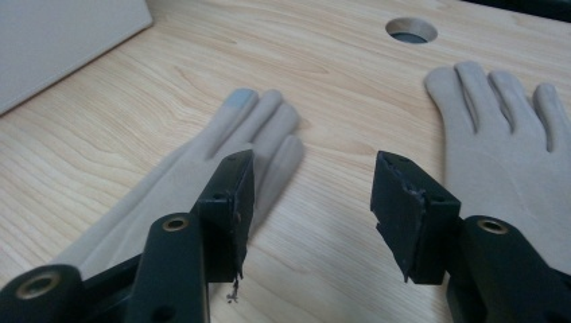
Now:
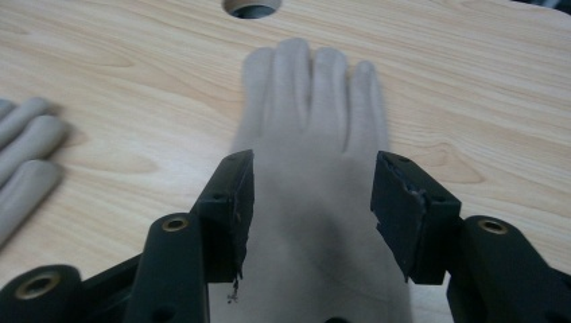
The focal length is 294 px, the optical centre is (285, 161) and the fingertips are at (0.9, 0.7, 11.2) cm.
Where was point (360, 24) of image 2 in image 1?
[514, 54]
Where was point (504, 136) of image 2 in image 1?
out of view
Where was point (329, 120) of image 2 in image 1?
[532, 126]
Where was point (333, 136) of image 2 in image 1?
[539, 138]
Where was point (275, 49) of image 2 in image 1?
[453, 68]
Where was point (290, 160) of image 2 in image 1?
[504, 154]
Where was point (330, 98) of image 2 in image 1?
[525, 110]
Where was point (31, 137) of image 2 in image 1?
[285, 118]
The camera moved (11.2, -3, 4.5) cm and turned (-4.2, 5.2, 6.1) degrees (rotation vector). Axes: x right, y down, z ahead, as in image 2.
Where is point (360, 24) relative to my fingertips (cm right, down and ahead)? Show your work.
Match in image 1: (514, 54)
Lens distortion: small
With the camera's turn undone = (514, 54) rotated by (4.2, -5.2, -6.1) degrees = (467, 15)
Parallax in x = 467 - 360 = 107 px
Pixels from centre = 467 - 285 = 182 px
Depth = (focal length * move right - pixels from centre * move ahead) / parallax = (294 * 11.2 - 182 * 4.5) / 107 = (3292.8 - 819) / 107 = 2473.8 / 107 = 23.1 cm
Right of the camera = (x - centre x) * depth / focal length = (360 - 285) * 23.1 / 294 = 5.9 cm
Down from the camera = (y - centre y) * depth / focal length = (24 - 161) * 23.1 / 294 = -10.8 cm
Offset = (right, down, depth) - fingertips = (5.9, -10.8, 23.1) - (0.9, 0.7, 11.2) = (5.0, -11.5, 11.9) cm
Is that point where the fingertips would close? no
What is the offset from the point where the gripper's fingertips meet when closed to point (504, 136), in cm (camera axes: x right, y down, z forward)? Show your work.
Match in image 1: out of view, so can't triangulate
Depth ~ 16.7 cm
Right of the camera ~ 12.6 cm
Down from the camera ~ -1.4 cm
Offset = (right, down, depth) - fingertips = (12.6, -1.4, 16.7) - (0.9, 0.7, 11.2) = (11.7, -2.1, 5.5) cm
Is that point where the fingertips would close? no
